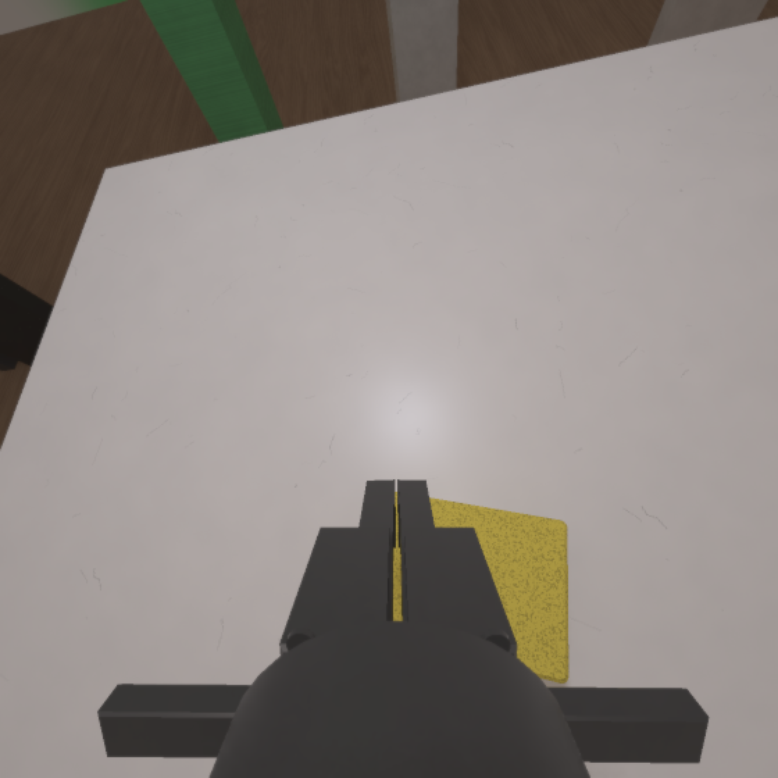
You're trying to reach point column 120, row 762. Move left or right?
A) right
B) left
B
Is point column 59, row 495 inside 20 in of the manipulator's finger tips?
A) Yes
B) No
A
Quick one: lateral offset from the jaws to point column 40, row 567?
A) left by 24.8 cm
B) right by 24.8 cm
A
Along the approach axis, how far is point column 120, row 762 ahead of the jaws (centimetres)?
0.9 cm
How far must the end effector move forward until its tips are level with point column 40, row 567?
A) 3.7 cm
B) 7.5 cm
B
